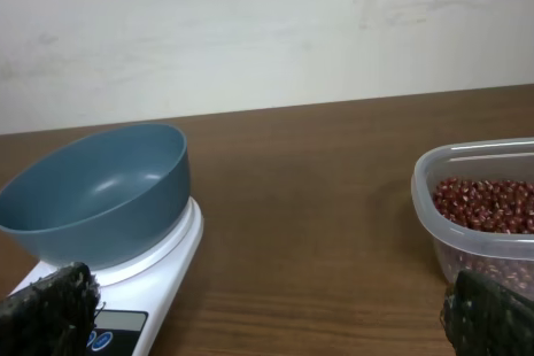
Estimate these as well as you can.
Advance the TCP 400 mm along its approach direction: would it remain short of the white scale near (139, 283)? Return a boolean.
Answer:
false
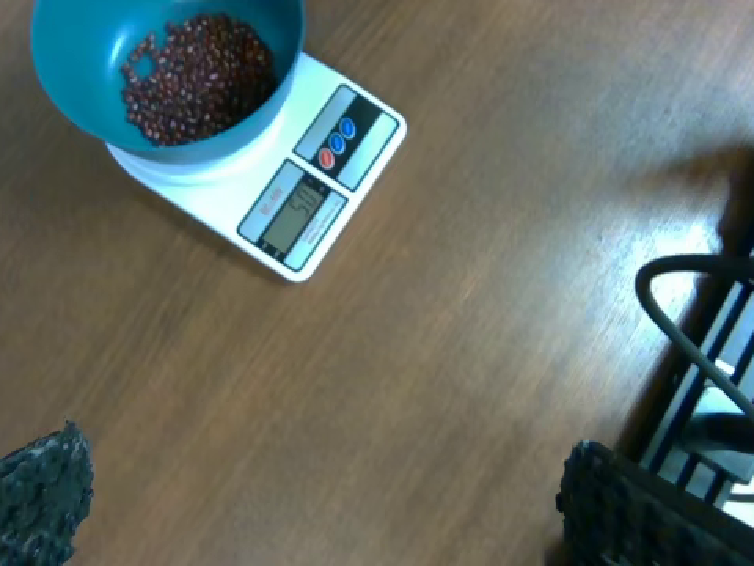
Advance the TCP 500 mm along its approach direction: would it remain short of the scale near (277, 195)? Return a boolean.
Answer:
false
